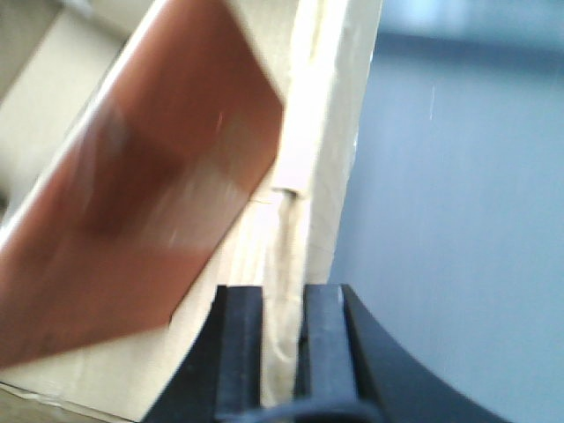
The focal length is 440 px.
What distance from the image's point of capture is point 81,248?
167mm

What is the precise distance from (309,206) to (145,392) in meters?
0.222

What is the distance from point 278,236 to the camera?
10.4 cm

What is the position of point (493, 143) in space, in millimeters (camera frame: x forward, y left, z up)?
(592, -284, 74)

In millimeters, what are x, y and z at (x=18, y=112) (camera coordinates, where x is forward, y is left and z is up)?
(327, 196, 64)

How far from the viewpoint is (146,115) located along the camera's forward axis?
6.50 inches

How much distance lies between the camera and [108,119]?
149 millimetres

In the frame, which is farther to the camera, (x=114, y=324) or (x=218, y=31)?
(x=114, y=324)

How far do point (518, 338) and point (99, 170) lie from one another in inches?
19.54

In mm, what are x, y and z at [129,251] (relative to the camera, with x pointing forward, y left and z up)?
(199, 69, -24)

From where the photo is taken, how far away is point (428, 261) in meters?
0.537

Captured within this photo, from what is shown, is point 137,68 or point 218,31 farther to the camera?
point 218,31

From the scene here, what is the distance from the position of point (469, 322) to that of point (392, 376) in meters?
0.485

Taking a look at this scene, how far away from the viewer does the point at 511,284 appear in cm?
51.5

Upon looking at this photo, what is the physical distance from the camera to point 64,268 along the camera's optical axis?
16.5 cm

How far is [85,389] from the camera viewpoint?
10.81 inches

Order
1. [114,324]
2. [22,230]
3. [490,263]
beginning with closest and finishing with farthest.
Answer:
[22,230] → [114,324] → [490,263]

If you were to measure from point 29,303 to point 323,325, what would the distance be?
121 mm

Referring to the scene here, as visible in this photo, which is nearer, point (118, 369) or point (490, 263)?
point (118, 369)

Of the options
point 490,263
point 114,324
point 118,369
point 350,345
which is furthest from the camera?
point 490,263

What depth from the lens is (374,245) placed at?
1.760 feet

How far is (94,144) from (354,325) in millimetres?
106

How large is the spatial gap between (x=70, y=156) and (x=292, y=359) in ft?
0.324
